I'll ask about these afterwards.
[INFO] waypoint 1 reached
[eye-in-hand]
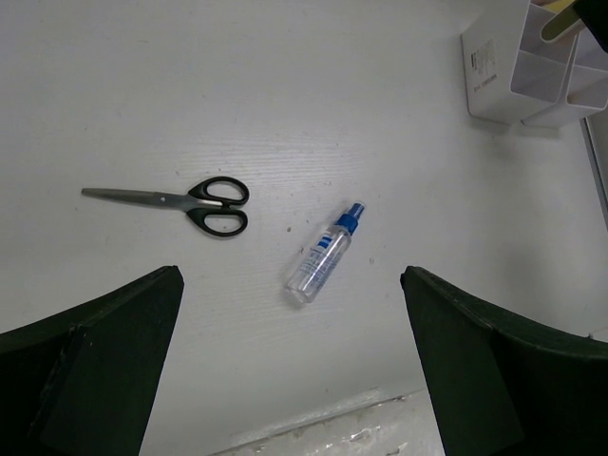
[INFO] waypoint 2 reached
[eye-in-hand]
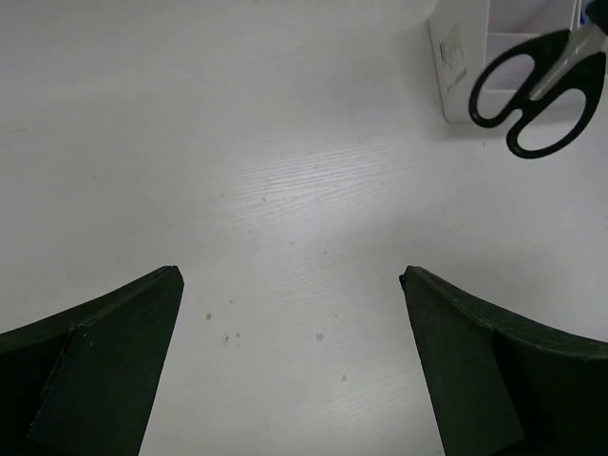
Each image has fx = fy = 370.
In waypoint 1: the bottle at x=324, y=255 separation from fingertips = 0.244 m
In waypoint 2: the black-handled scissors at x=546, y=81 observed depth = 0.217 m
